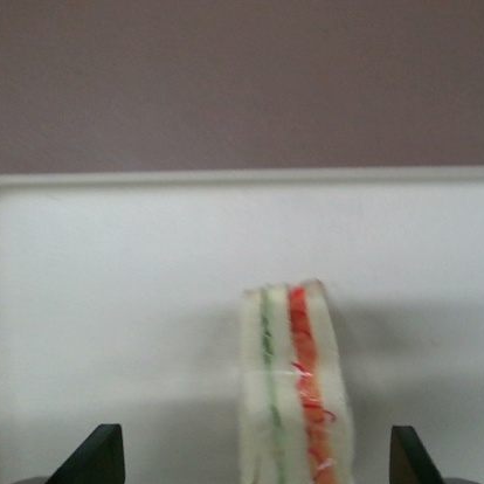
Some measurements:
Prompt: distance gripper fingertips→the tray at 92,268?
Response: 16.0 centimetres

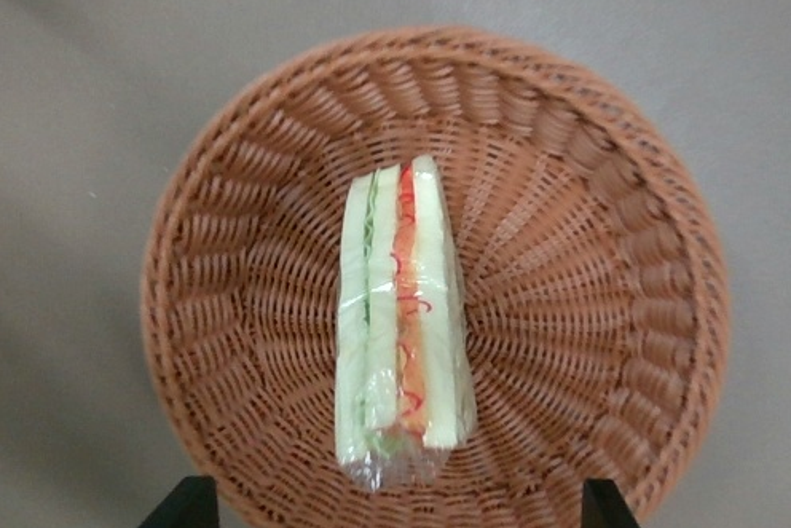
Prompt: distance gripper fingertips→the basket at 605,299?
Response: 20.5 centimetres

